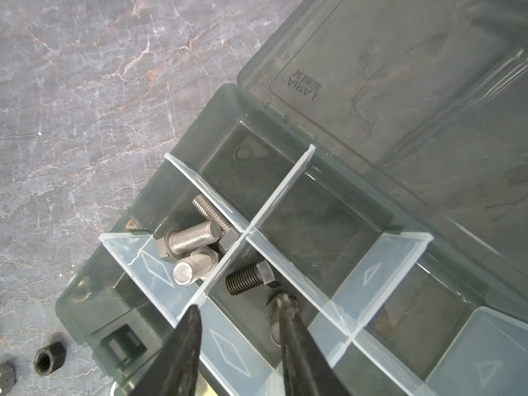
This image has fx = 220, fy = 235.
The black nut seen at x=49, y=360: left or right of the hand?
left
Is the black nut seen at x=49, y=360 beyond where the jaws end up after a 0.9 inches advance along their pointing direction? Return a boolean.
true
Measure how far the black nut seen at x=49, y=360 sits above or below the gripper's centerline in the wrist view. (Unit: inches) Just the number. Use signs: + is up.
-5.3
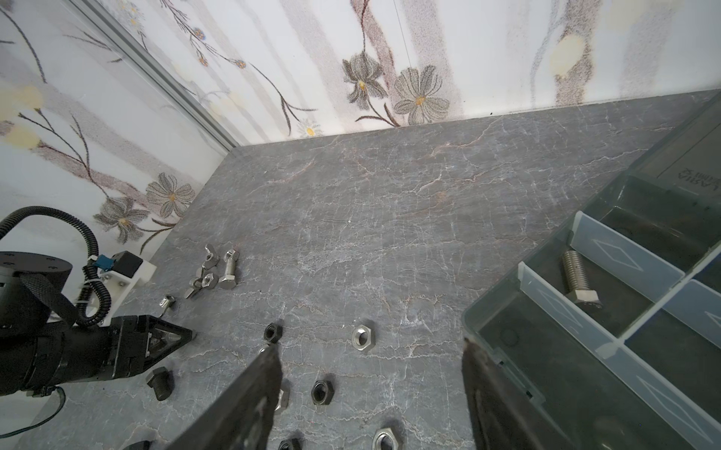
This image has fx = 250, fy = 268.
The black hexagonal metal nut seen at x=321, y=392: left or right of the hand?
left
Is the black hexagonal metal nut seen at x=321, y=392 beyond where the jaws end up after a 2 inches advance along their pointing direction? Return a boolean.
true
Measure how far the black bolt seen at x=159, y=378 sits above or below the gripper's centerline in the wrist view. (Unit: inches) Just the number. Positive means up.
-10.8
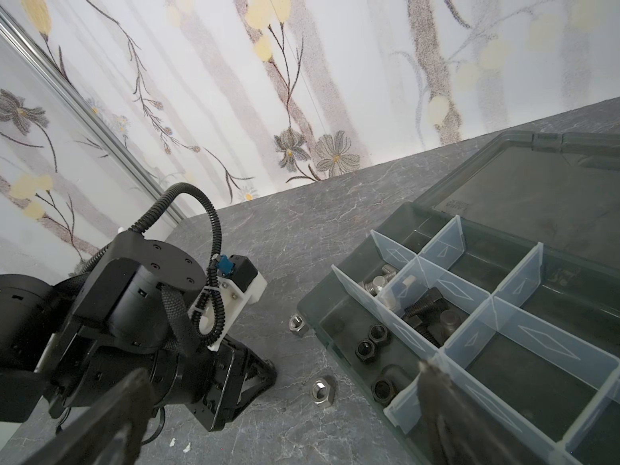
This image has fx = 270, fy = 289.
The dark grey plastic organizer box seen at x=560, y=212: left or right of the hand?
right
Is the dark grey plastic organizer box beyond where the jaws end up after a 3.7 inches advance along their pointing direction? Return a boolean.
true
